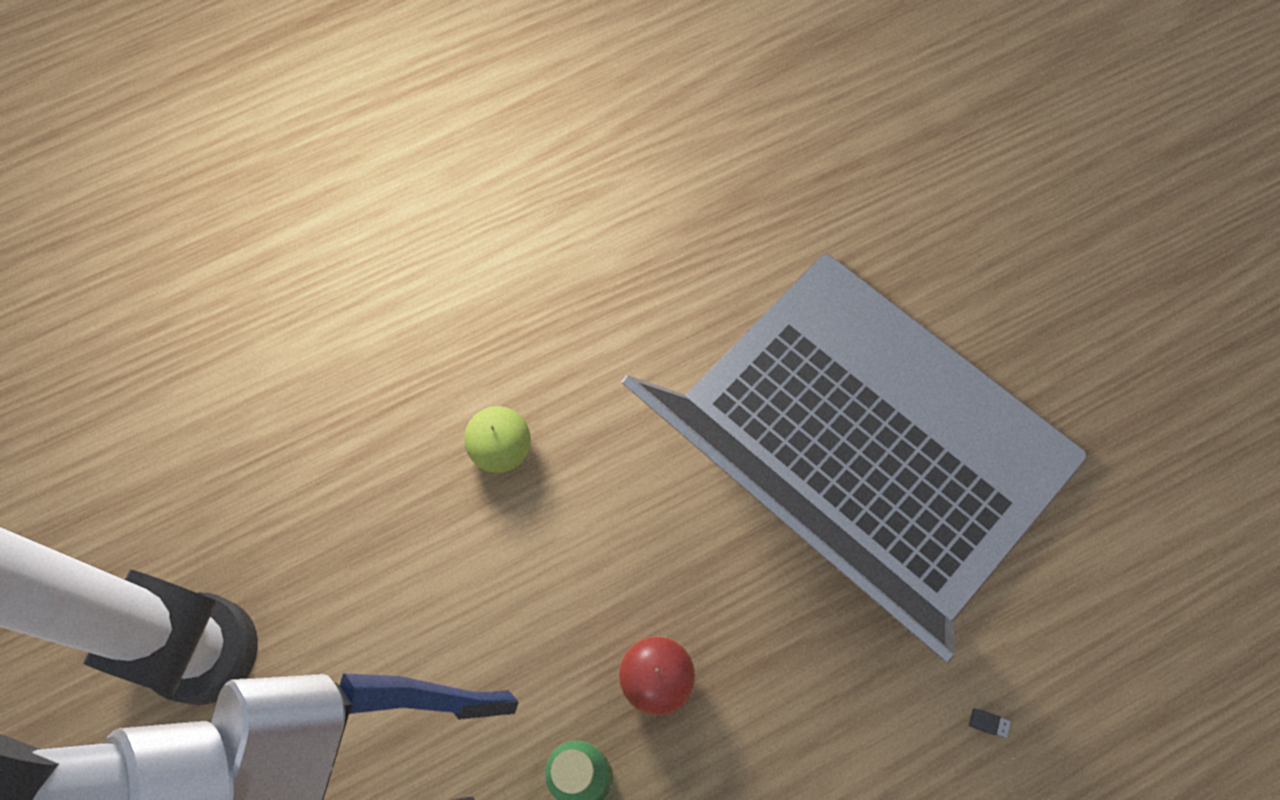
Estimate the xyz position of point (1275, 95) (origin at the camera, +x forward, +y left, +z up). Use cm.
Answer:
(114.4, -66.8, 32.0)

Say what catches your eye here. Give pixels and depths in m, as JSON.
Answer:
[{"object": "laptop", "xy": [875, 446], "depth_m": 1.003}, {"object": "plug", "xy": [989, 723], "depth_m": 0.919}]

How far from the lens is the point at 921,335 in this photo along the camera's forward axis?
3.419 ft

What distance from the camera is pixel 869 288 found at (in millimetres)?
1061

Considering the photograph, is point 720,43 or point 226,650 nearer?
point 226,650

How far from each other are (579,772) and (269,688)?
0.325 m

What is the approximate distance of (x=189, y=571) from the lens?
98.8 centimetres

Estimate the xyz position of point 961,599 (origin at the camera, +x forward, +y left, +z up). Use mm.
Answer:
(952, -281, -175)

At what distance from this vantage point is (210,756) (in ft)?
1.647

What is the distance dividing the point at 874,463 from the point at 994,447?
112 millimetres

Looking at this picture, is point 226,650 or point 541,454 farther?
point 541,454

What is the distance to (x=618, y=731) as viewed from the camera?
3.053 ft

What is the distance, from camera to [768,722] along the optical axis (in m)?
0.931

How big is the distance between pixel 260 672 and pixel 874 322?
64.7 cm

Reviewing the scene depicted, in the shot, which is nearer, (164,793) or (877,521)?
(164,793)

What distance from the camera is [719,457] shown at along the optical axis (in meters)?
0.817

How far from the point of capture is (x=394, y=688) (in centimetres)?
56.0

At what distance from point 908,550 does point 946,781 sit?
0.195 m
